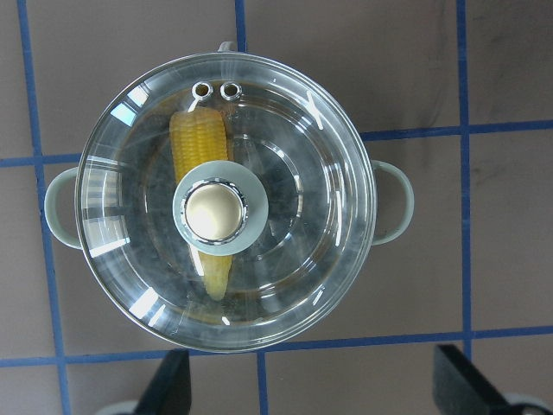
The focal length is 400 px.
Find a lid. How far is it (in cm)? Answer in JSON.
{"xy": [227, 198], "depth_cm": 25.7}
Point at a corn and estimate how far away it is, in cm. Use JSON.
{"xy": [196, 131], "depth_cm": 35.7}
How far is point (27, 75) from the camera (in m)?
0.45
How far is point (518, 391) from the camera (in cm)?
47.7
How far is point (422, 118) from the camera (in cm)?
44.7
